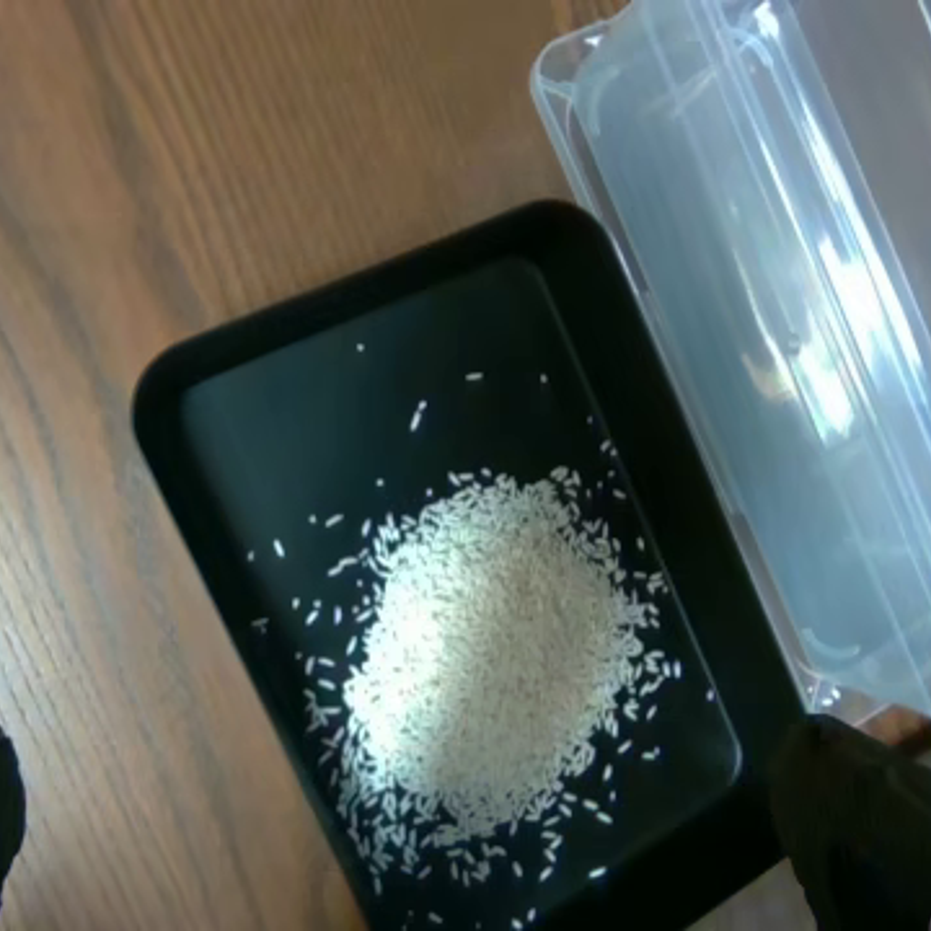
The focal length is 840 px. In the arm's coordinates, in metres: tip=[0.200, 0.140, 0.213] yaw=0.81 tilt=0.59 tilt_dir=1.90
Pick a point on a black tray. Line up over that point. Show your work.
Black tray: at (272, 409)
Going straight down, the gripper lands at: (212, 593)
Gap right in the picture ≈ 0.021 m
Gap up in the picture ≈ 0.067 m
Picture right, in the arm's axes = (cos(yaw), sin(yaw)) = (cos(0.81), sin(0.81)) = (0.689, 0.724)
Picture up, in the arm's axes = (-sin(yaw), cos(yaw)) = (-0.724, 0.689)
Move = gap right × picture right + gap up × picture up = 0.021 × (0.689, 0.724) + 0.067 × (-0.724, 0.689) = (-0.034, 0.061) m
Target = tip + move = (0.200, 0.140) + (-0.034, 0.061) = (0.166, 0.201) m
Distance to move = √((-0.034)² + 0.061²) = 0.070 m
Lined up before moving (within 0.02 m)? 0.070 ≥ 0.02, so no
